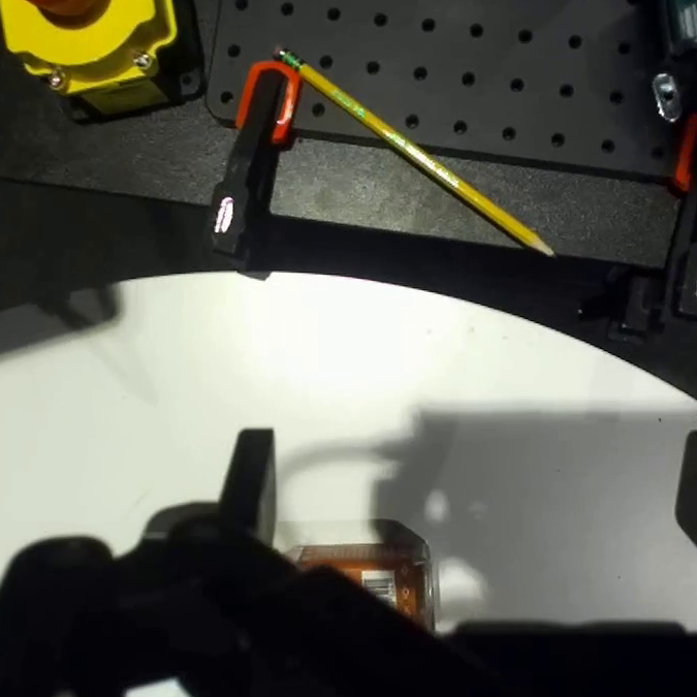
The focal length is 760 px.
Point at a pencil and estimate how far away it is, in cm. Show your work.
Position in the image: (405, 148)
Opposite edges: (275, 51), (551, 255)
Size in the image = √((551 − 275)² + (255 − 51)²) = 343 px
True size ≈ 17.6 cm
Depth = focal length × true size / size in the image = 760 × 17.6 / 343 = 39.0 cm
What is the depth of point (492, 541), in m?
0.447
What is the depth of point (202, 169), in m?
0.416
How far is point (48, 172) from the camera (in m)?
0.430
